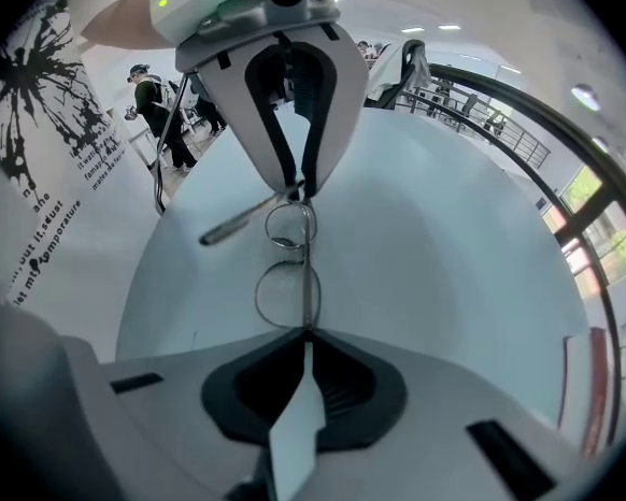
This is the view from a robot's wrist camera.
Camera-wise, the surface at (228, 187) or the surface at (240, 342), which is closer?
The surface at (240, 342).
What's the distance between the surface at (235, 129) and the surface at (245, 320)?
13.9 centimetres.
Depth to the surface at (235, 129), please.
7.8 centimetres.
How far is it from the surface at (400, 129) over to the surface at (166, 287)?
58.7 centimetres.
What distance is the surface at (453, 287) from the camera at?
12.8 centimetres.
